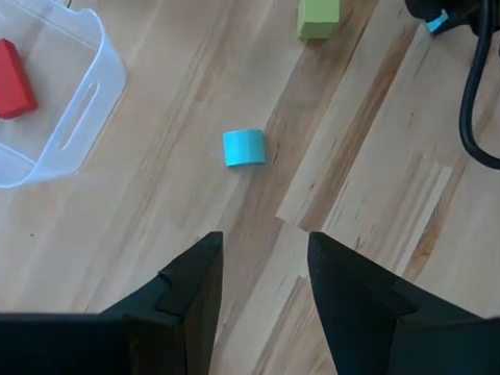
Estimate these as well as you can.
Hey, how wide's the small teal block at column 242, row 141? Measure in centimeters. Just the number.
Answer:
3.5
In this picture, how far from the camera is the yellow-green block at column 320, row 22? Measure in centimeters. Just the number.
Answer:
28.6
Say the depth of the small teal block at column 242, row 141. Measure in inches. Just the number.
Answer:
11.7
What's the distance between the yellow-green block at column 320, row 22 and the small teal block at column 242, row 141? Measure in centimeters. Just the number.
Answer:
12.0
